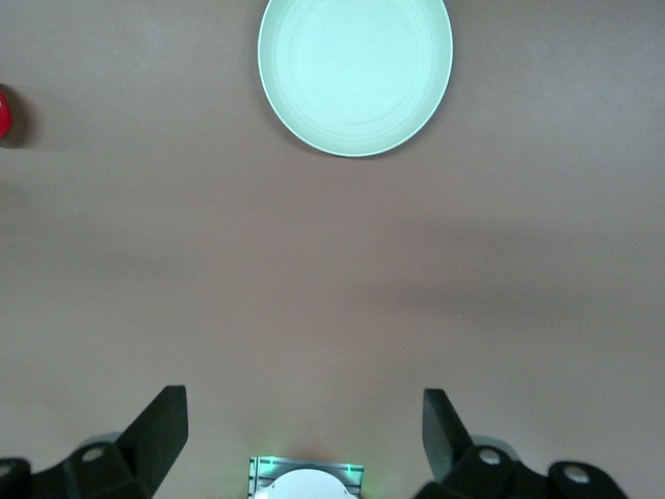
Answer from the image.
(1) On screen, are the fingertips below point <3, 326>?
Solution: Yes.
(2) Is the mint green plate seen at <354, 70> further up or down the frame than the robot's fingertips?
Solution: Up.
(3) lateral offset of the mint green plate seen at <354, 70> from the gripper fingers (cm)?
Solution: 3.8 cm right.
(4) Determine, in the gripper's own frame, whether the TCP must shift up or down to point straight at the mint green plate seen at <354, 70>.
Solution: Up.
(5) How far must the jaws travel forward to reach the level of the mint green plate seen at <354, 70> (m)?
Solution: 0.352 m.
